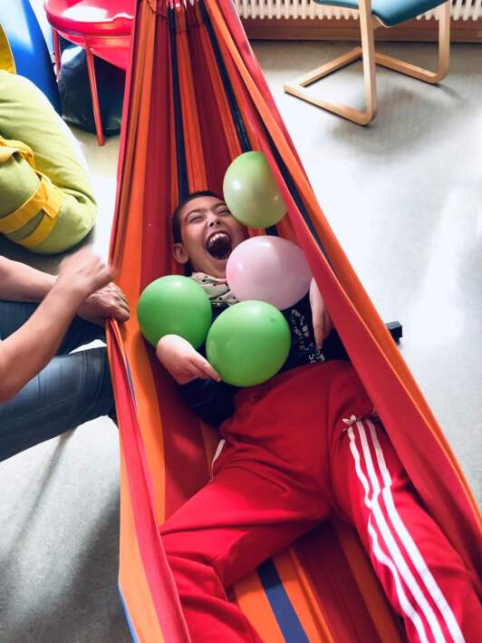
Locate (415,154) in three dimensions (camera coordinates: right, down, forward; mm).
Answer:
(694, -664, 2680)

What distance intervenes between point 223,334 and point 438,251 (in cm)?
120

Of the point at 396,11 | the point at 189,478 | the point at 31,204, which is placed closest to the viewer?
the point at 189,478

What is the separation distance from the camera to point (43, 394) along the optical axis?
51.6 inches

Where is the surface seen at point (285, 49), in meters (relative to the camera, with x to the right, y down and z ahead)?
(0.23, -1.39, 3.44)

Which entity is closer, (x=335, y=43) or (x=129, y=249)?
(x=129, y=249)

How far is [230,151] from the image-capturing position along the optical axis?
1.62 meters

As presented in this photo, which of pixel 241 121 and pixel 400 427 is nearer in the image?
pixel 400 427

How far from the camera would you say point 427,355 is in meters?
1.90

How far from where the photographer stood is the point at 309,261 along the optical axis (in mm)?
1172

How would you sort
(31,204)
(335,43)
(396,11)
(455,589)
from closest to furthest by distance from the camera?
1. (455,589)
2. (31,204)
3. (396,11)
4. (335,43)

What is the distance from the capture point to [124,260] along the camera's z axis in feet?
4.84

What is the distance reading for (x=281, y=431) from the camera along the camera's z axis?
49.9 inches

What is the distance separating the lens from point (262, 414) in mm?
1302

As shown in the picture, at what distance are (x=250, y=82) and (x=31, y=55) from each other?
171 centimetres

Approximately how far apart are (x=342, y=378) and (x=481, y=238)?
1201 millimetres

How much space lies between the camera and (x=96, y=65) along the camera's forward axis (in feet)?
9.20

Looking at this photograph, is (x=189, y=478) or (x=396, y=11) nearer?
(x=189, y=478)

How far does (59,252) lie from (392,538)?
1632 mm

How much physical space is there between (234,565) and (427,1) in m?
2.30

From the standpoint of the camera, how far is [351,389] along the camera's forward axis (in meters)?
1.30

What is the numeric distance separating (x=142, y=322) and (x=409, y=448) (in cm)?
58

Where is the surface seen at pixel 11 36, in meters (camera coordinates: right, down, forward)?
(-0.86, -1.07, 2.53)
